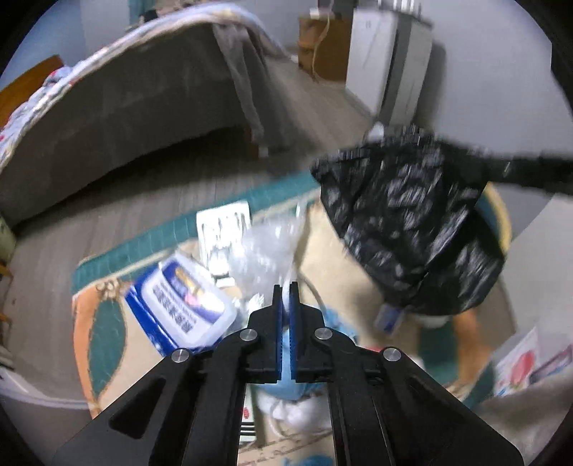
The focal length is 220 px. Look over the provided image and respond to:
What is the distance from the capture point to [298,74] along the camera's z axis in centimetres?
135.1

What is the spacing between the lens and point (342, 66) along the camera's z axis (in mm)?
1123

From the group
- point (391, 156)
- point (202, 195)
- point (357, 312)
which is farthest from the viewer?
point (202, 195)

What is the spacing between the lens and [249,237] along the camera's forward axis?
21.8 centimetres

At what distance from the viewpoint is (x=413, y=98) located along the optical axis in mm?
762

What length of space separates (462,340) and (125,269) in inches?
17.15

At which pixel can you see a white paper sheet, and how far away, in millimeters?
(222, 229), 253 millimeters

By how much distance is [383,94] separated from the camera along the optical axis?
2.482 feet

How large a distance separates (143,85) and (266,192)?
533 millimetres

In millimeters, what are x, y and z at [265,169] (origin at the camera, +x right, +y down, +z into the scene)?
(-68, -216, 688)

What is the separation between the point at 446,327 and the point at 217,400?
10.16 inches

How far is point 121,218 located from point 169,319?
63.3cm

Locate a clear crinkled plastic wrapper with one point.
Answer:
[271,247]

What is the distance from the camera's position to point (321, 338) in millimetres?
76

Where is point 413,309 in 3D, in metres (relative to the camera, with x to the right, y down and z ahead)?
(0.084, 0.049, 0.124)

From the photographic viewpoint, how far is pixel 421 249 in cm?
11.8

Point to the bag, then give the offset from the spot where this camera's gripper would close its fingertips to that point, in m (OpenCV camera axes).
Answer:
(411,229), offset (0.079, -0.039, -0.007)

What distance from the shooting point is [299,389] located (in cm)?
14.8

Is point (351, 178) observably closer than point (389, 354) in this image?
No

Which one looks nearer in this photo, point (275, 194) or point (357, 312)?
point (357, 312)
